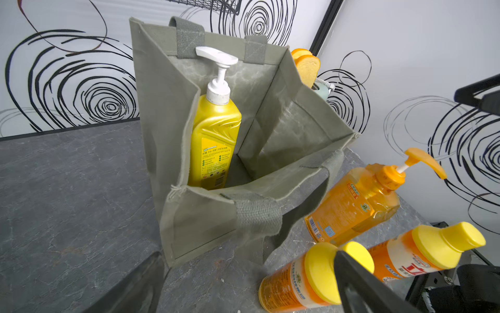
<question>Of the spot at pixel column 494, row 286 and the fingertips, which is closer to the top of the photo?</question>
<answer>the fingertips</answer>
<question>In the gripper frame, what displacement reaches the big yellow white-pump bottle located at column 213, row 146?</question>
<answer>6.1 cm to the left, then 3.4 cm down, then 22.2 cm forward</answer>
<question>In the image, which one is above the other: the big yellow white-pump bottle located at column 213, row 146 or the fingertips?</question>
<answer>the big yellow white-pump bottle located at column 213, row 146</answer>
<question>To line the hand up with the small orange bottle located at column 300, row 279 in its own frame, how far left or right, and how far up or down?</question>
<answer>5.9 cm to the right, then 11.7 cm down</answer>
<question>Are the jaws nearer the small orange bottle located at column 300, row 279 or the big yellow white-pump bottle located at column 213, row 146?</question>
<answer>small orange bottle</answer>
